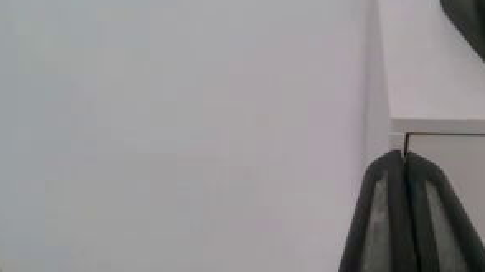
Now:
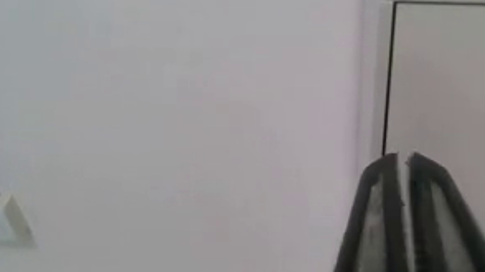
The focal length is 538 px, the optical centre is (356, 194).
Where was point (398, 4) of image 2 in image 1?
[411, 135]
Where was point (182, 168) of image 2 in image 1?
[172, 235]
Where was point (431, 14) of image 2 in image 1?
[448, 146]
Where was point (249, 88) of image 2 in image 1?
[244, 157]
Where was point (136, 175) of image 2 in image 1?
[123, 241]
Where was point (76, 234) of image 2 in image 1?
out of view
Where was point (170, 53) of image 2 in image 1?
[158, 122]
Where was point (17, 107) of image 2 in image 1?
out of view
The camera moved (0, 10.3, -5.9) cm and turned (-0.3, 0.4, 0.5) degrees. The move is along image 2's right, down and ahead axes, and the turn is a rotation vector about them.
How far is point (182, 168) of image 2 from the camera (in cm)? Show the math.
Same point in image 1: (172, 235)
Lens distortion: small
Without the rotation = (172, 235) rotated by (0.3, -0.4, -0.5) degrees = (168, 234)
Shift in y = 234 - 168 = 66 px
Pixels from centre = 234 - 194 = 40 px
Depth = (focal length * move down - pixels from centre * move ahead) / shift = (538 * 10.3 - 40 * (-5.9)) / 66 = (5541.4 - (-236)) / 66 = 5777.4 / 66 = 87.5 cm
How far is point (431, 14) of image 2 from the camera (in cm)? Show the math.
Same point in image 1: (448, 146)
Lens distortion: small
Without the rotation = (448, 146) rotated by (0.3, -0.4, -0.5) degrees = (444, 142)
Shift in y = 142 - 14 = 128 px
Pixels from centre = 142 - 194 = -52 px
Depth = (focal length * move down - pixels from centre * move ahead) / shift = (538 * 10.3 - (-52) * (-5.9)) / 128 = (5541.4 - 306.8) / 128 = 5234.6 / 128 = 40.9 cm
